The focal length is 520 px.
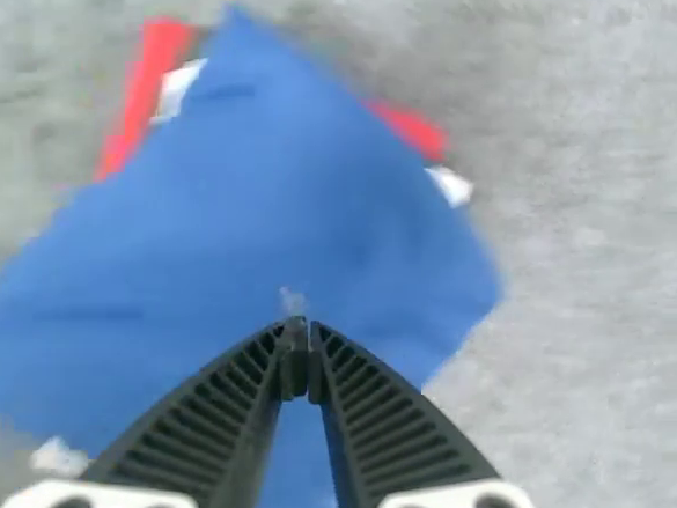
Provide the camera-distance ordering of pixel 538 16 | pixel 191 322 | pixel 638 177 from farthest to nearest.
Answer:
pixel 638 177, pixel 538 16, pixel 191 322

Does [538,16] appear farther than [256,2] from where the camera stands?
Yes

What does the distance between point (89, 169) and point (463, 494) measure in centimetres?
20.8

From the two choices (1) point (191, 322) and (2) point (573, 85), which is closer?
(1) point (191, 322)

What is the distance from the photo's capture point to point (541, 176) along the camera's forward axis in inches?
11.74

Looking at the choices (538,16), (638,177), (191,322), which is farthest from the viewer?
(638,177)

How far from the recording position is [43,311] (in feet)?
0.661

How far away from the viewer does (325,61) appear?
0.252 meters

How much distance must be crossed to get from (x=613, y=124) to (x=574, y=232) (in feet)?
0.225

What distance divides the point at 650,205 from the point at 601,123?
0.064 m

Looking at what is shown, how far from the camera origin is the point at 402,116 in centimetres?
25.3

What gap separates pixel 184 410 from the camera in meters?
0.095

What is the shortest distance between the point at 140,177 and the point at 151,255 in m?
0.031

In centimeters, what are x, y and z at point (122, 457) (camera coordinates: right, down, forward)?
(-3.4, 3.2, 8.3)

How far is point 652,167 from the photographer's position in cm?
32.3

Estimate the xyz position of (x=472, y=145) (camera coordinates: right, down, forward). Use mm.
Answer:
(73, -59, 282)

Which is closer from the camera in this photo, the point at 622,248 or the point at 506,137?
the point at 506,137

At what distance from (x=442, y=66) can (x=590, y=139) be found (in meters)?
0.104

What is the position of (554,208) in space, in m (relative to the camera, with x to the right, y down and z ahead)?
(0.126, -0.026, 0.303)

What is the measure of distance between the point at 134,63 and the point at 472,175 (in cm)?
17.6

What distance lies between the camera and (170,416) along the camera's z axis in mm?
94

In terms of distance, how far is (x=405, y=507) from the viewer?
2.89 inches

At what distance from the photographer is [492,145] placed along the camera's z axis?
0.939 feet
